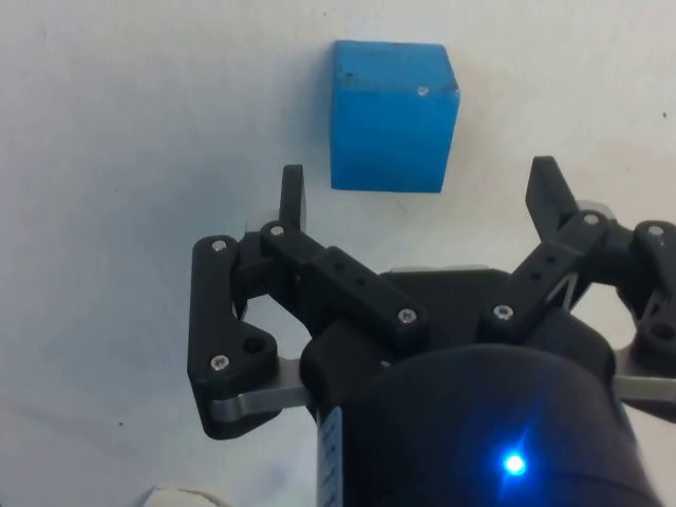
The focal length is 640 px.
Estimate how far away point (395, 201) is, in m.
0.353
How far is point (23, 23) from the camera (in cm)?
28.9
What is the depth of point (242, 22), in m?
0.289
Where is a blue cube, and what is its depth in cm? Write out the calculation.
Pixel: (392, 115)
Edge pixels: (392, 191), (397, 44)
Apparent size = √((397 - 392)² + (191 - 44)²) = 147 px
Real size ≈ 6.6 cm
Depth = focal length × real size / apparent size = 640 × 6.6 / 147 = 28.7 cm
